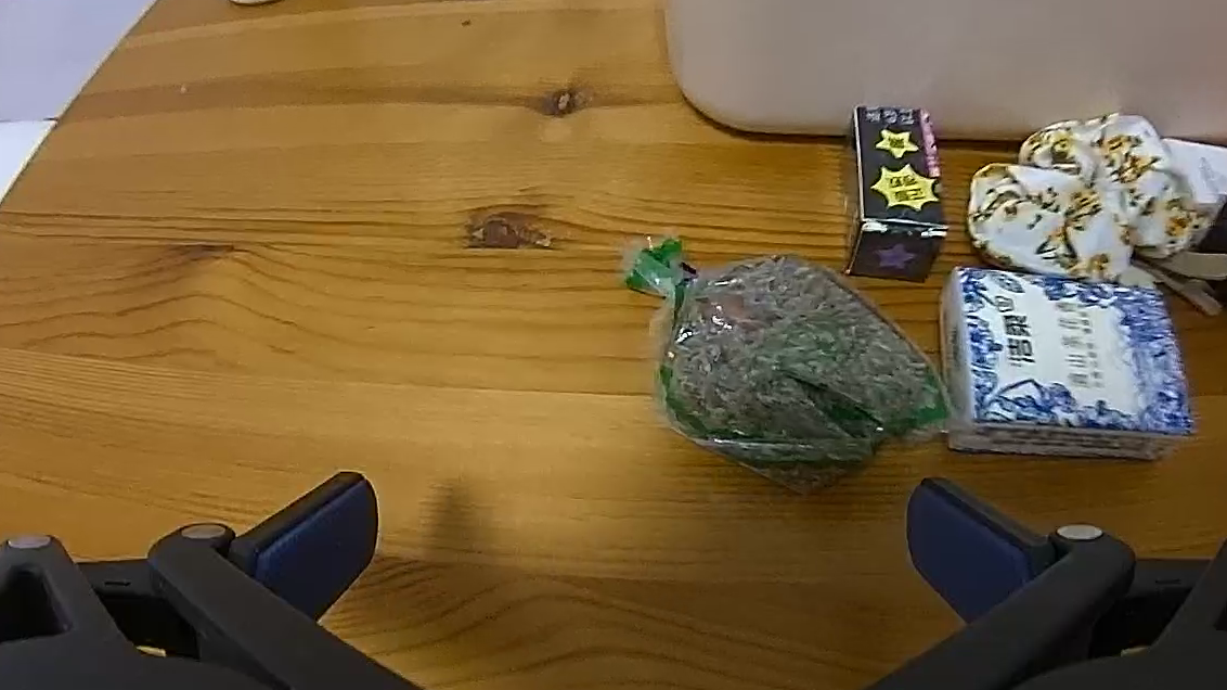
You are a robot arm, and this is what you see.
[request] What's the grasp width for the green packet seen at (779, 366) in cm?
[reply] 5.0 centimetres
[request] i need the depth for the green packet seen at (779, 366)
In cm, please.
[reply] 17.0 centimetres
